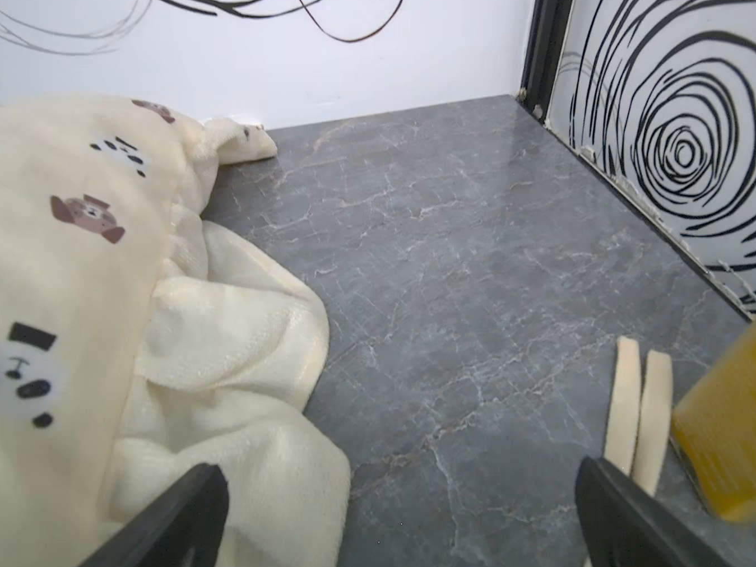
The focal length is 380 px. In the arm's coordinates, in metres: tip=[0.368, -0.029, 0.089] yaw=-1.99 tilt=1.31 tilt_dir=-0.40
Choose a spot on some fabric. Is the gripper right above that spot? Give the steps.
Fabric: at (99, 348)
Spot straight below the gripper: (415, 566)
Gap right in the image ≈ -0.121 m
Gap up in the image ≈ 0.050 m
Image right, in the arm's axes = (cos(yaw), sin(yaw)) = (cos(-1.99), sin(-1.99)) = (-0.407, -0.913)
Image up, in the arm's axes = (-sin(yaw), cos(yaw)) = (0.913, -0.407)
Move = gap right · image right + gap up · image up = -0.121 · (-0.407, -0.913) + 0.050 · (0.913, -0.407) = (0.095, 0.090) m
New position = tip + move = (0.368, -0.029) + (0.095, 0.090) = (0.463, 0.061) m
Length of the move = √(0.095² + 0.090²) = 0.131 m
Lined up (within 0.02 m)? 0.131 ≥ 0.02, so no
